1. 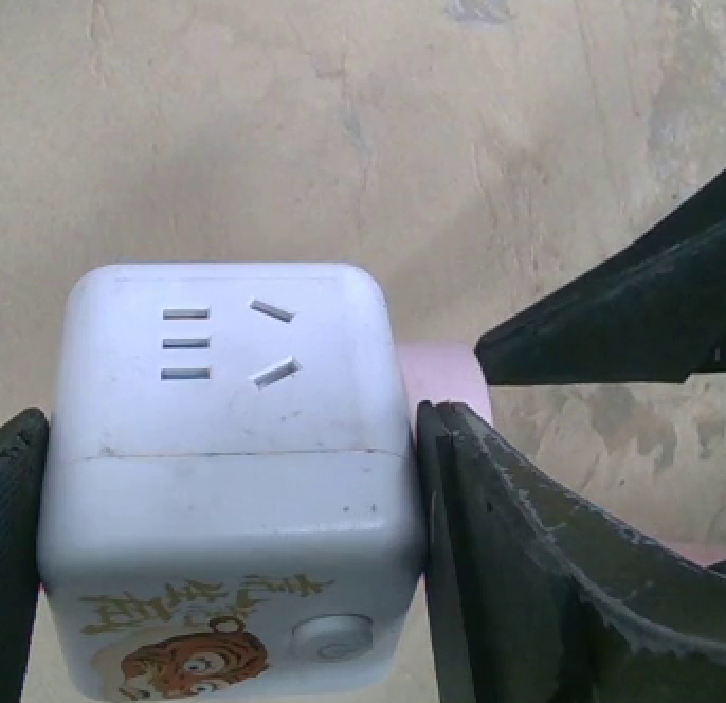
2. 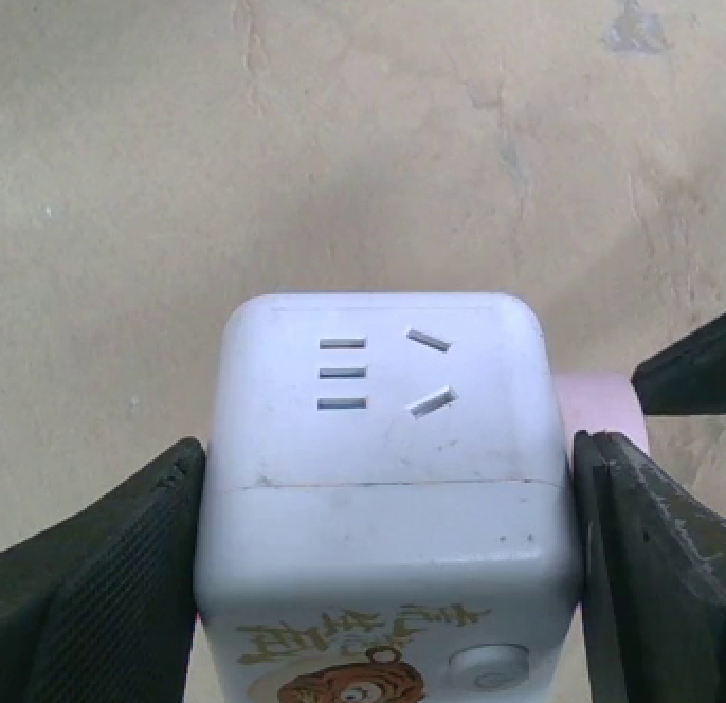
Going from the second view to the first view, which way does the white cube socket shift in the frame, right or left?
left
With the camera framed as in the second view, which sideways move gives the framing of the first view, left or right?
right
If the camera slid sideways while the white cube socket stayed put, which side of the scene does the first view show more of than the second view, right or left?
right
